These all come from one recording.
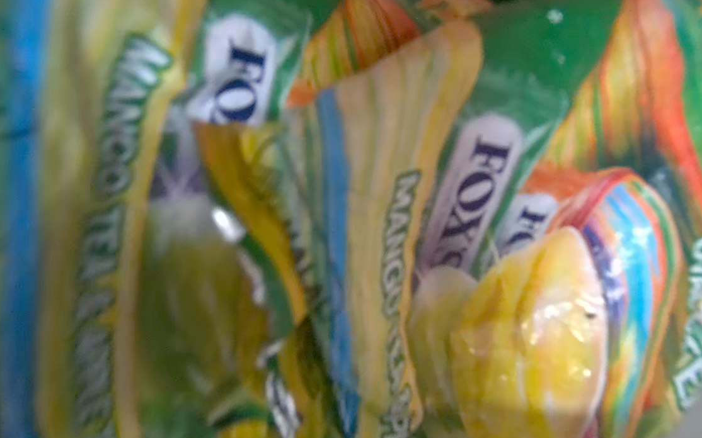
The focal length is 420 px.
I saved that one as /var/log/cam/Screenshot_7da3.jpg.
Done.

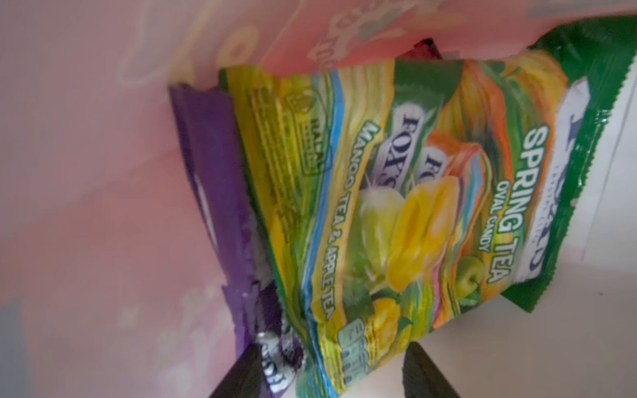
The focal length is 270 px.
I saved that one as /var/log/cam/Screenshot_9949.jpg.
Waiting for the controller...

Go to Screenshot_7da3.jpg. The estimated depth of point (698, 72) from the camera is 0.077 meters.
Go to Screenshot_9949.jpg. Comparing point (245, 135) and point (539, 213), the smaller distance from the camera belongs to point (245, 135).
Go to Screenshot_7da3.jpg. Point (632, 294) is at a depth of 0.081 meters.
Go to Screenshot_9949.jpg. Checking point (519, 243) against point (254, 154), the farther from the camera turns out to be point (519, 243).
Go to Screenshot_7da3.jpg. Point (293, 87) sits 0.071 meters from the camera.
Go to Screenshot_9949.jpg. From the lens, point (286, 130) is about 0.063 meters away.
